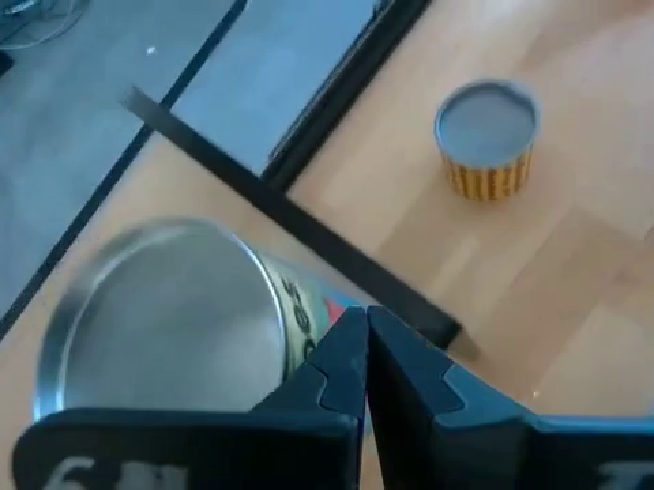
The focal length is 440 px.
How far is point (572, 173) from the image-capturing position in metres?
0.310

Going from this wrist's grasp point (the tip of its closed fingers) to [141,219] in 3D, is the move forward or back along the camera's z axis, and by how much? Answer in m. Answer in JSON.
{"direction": "forward", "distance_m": 0.130}

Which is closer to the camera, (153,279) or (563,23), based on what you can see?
(153,279)

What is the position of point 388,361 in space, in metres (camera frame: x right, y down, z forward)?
(0.011, 0.021, 0.080)

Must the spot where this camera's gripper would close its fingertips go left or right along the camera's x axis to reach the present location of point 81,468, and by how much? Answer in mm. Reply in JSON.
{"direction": "left", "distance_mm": 29}

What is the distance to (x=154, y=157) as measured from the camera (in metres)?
0.246

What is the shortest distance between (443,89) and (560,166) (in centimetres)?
11.2

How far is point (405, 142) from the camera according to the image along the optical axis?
0.361 meters

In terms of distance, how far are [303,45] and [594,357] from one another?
149.7 centimetres

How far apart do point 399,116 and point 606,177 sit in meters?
0.159

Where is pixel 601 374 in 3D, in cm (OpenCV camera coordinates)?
(16.9, 8.0, 27.1)

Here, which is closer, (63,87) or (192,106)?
(192,106)

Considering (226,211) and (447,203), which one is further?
(447,203)

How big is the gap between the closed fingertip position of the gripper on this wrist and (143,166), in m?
0.190

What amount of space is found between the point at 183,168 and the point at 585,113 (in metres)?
0.280

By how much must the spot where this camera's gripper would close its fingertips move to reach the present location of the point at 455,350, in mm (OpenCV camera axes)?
(80, 53, 194)

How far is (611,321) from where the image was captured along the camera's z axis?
27.7cm

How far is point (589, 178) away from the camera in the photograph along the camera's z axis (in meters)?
0.305

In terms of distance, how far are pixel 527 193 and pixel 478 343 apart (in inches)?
4.44

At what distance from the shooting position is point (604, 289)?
284 millimetres

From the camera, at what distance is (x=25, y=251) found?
1.727 m

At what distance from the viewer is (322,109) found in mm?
383

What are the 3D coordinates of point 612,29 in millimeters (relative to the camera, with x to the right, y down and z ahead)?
(211, -160, 327)

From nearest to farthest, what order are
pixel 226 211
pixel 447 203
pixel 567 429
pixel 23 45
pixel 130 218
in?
pixel 567 429, pixel 226 211, pixel 130 218, pixel 447 203, pixel 23 45

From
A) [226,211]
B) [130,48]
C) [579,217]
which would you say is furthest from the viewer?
[130,48]

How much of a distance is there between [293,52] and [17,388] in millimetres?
1506

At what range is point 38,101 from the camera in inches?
78.56
